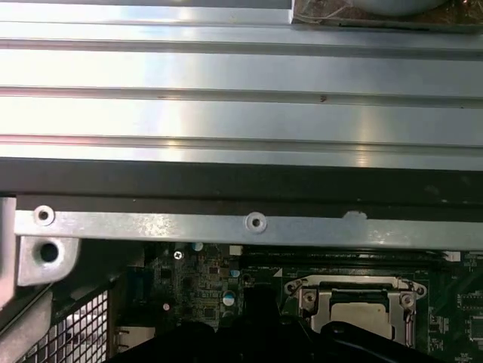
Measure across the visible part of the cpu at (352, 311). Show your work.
Physical size ~ 4.2 cm
Edge pixels: (332, 305), (389, 322)
Size in the image = sqrt((389 - 332)**2 + (322 - 305)**2) = 59 px
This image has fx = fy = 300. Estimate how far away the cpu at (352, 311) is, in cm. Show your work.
Depth = focal length * physical size / size in the image = 300 * 4.2 / 59 = 21.4 cm
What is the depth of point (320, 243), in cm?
6.9
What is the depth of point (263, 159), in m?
0.244
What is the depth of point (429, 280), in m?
0.215
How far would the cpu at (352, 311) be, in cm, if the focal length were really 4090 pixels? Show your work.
Depth = focal length * physical size / size in the image = 4090 * 4.2 / 59 = 291.2 cm
